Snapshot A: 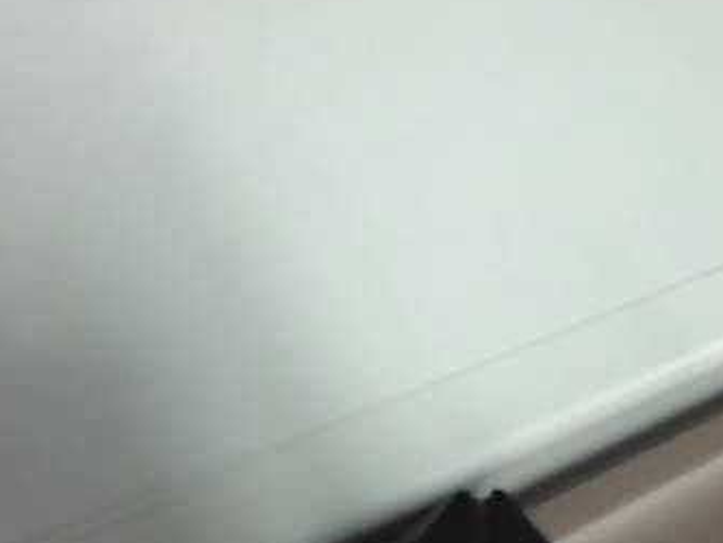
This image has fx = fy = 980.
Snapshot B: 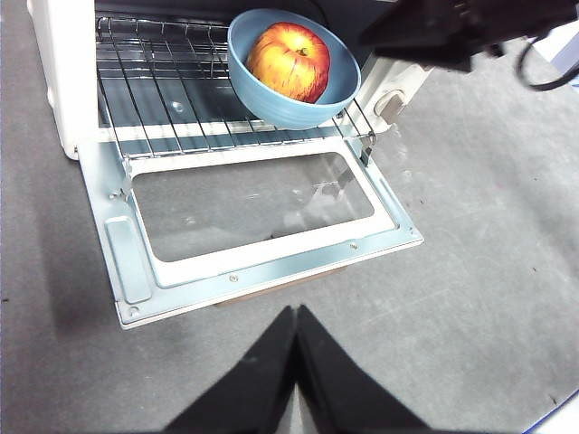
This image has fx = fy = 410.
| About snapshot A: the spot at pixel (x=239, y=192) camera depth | 14 cm |
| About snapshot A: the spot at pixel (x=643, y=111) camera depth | 16 cm |
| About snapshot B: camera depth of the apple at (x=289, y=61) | 33 cm |
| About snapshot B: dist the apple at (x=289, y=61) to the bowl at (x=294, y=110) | 4 cm |
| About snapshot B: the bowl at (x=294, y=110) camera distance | 33 cm |
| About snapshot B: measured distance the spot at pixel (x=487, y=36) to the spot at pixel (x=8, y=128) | 41 cm |
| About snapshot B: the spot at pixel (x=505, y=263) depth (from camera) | 51 cm |
